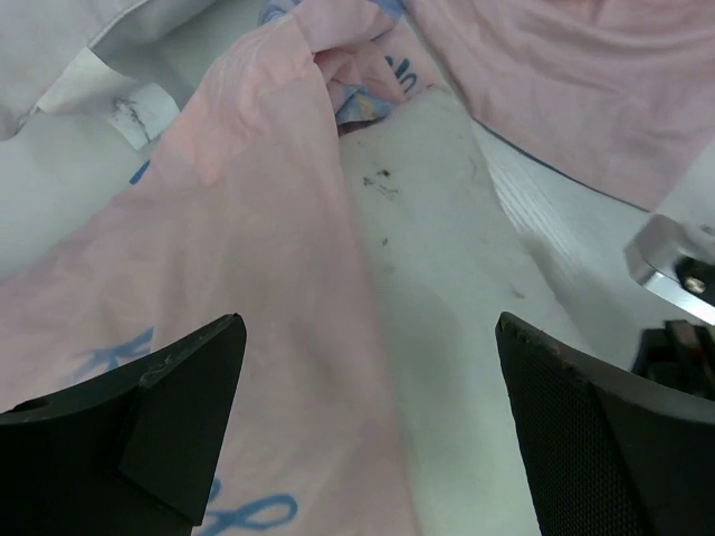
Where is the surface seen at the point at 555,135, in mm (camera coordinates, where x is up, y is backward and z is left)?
(98, -320, -142)

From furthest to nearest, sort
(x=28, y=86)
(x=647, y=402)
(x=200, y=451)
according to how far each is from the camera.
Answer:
(x=28, y=86), (x=200, y=451), (x=647, y=402)

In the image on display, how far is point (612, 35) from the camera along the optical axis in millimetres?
306

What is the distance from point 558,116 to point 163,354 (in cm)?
31.6

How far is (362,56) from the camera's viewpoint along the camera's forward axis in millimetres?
311

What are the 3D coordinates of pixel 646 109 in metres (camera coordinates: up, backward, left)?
(0.115, -0.313, -0.206)

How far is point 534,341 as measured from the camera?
11.6 centimetres

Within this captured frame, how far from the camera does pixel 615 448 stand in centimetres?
7.6

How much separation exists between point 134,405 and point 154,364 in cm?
1.8

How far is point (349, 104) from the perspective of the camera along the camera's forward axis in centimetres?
30.5

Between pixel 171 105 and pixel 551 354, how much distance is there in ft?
0.946

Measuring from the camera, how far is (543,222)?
1.075ft

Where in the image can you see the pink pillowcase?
(225, 223)

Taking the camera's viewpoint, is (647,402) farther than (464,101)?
No

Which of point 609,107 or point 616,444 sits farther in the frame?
point 609,107

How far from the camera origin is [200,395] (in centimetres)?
11.3

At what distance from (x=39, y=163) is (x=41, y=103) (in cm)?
13.5

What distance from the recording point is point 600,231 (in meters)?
0.326
